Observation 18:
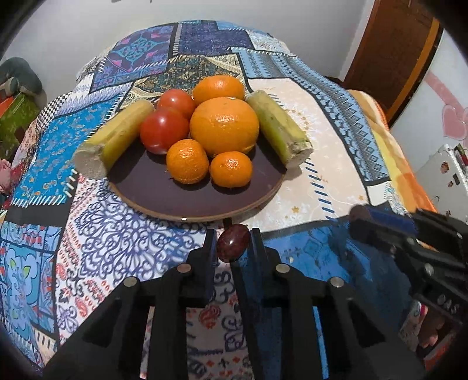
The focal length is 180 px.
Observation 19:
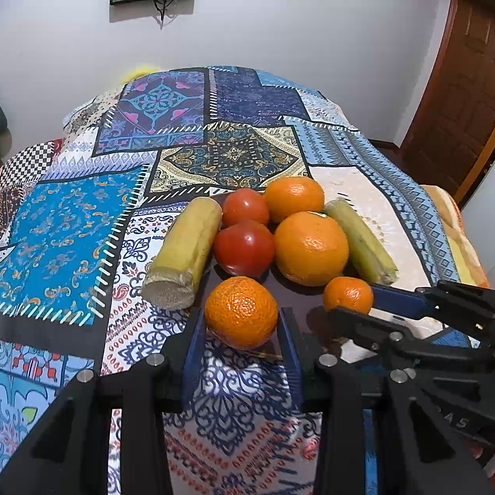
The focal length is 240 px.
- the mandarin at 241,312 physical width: 3.6 cm
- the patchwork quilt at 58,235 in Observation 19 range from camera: 21.6 cm
